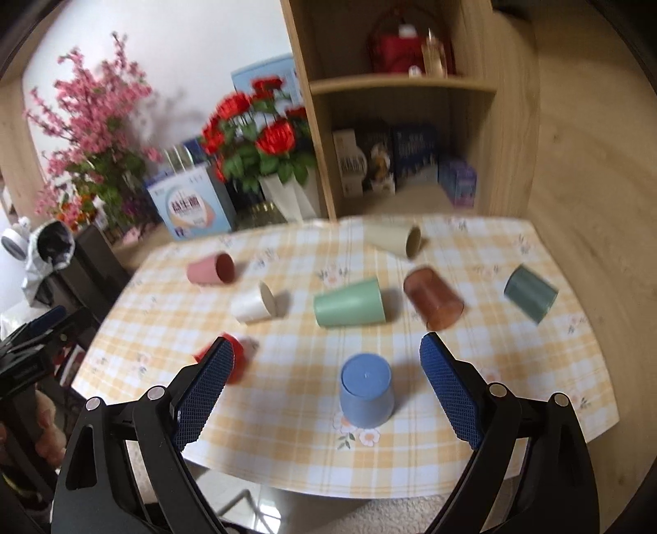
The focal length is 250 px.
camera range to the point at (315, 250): 22.6 in.
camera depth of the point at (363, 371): 9.5 in.
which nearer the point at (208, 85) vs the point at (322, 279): The point at (322, 279).
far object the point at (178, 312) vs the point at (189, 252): The point at (189, 252).
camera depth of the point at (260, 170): 19.8 in.
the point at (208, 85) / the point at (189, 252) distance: 25.3 in.
